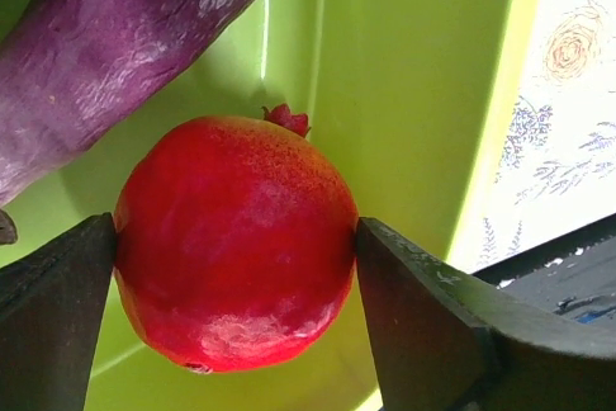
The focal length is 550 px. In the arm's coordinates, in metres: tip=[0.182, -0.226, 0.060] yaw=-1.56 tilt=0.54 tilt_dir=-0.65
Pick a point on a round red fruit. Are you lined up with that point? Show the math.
Round red fruit: pixel (227, 267)
Spot straight below the gripper: (233, 226)
Offset right in the picture ~ -0.009 m
Offset up in the picture ~ 0.002 m
Picture right, in the arm's axes = (cos(yaw), sin(yaw)) = (cos(-1.56), sin(-1.56)) = (0.011, -1.000)
Picture up, in the arm's axes = (-sin(yaw), cos(yaw)) = (1.000, 0.011)
Move = offset right * picture right + offset up * picture up = -0.009 * (0.011, -1.000) + 0.002 * (1.000, 0.011) = (0.002, 0.009) m
Goal = tip + move = (0.182, -0.226) + (0.002, 0.009) = (0.184, -0.217) m
Length of the move = sqrt(0.002**2 + 0.009**2) = 0.009 m
Lined up (within 0.02 m)? 0.009 < 0.02, so yes
